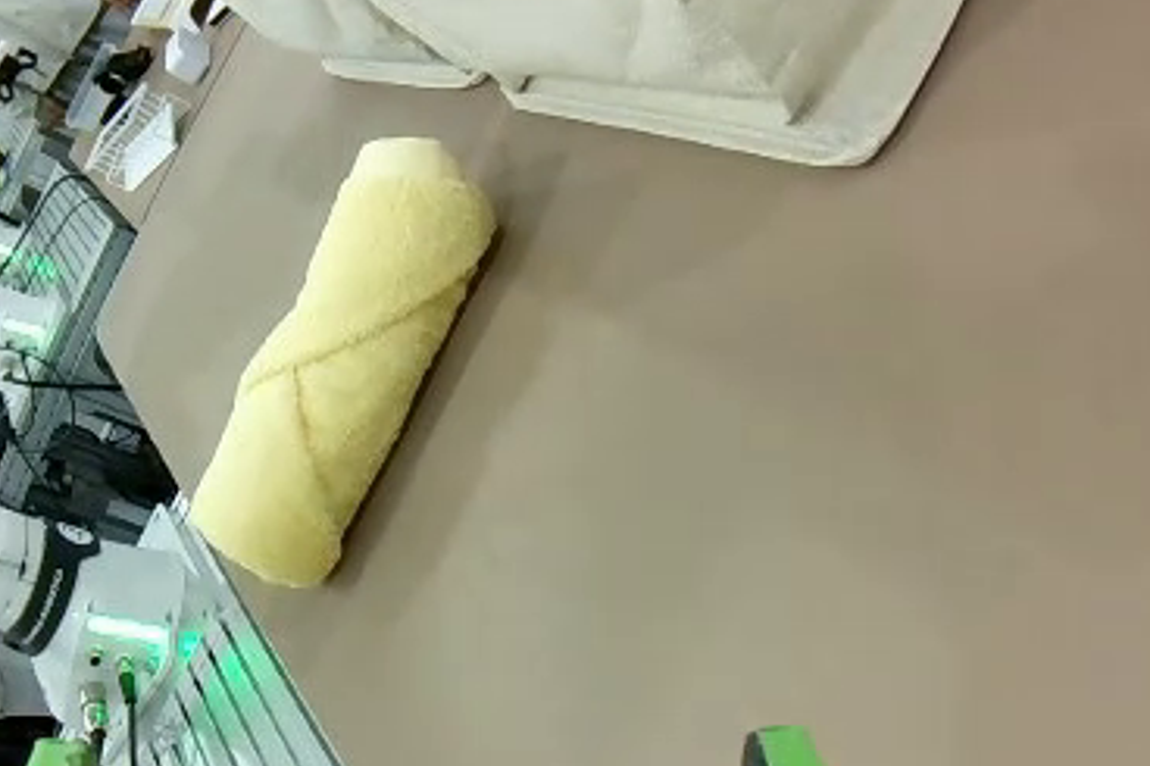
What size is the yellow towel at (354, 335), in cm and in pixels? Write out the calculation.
Actual span ≈ 21.8 cm
Opposite edges: (243, 564), (444, 151)
Span in pixels = sqrt((444 - 243)^2 + (564 - 151)^2) = 459 px
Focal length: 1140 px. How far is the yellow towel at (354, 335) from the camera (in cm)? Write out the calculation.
Depth = focal length * actual span / span in pixels = 1140 * 21.8 / 459 = 54.1 cm
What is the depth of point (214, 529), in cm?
54.4
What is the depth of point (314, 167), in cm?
79.0
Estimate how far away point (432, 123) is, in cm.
66.1
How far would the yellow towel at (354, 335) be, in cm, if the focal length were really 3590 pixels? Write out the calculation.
Depth = focal length * actual span / span in pixels = 3590 * 21.8 / 459 = 170.5 cm
